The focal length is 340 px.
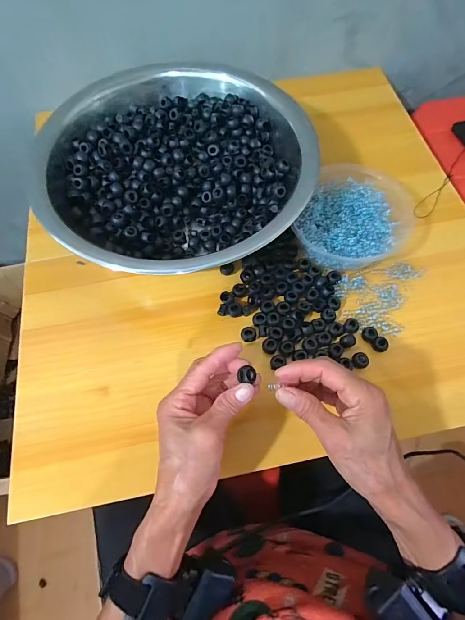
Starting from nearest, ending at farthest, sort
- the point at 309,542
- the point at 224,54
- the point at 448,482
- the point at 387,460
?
the point at 387,460, the point at 309,542, the point at 224,54, the point at 448,482

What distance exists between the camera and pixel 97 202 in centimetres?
41.9

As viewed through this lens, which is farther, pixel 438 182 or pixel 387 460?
pixel 438 182

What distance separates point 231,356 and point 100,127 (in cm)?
34.8

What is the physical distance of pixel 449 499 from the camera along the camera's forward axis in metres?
0.735

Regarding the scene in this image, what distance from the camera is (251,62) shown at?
575 millimetres

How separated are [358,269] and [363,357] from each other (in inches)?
4.58

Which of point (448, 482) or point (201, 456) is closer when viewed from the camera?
point (201, 456)

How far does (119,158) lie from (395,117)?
0.432 m

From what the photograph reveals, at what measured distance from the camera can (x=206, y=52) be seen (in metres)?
0.570

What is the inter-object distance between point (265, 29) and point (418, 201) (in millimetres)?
361

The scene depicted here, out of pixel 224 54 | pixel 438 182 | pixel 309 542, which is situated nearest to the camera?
pixel 309 542

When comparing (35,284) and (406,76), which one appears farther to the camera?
(406,76)

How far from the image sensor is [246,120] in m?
0.448

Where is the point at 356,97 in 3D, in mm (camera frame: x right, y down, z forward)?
(212, -364, 587)

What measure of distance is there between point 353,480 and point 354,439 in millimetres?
32

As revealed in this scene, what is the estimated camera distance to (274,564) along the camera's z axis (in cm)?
33.9

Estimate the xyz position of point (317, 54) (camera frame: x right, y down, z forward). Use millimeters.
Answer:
(137, -413, 553)

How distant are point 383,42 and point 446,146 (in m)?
0.194

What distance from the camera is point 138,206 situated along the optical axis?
42.7 centimetres

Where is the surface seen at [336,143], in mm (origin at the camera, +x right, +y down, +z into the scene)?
(165, -262, 539)

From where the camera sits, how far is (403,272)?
16.57 inches

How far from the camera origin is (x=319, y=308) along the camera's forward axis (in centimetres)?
39.7
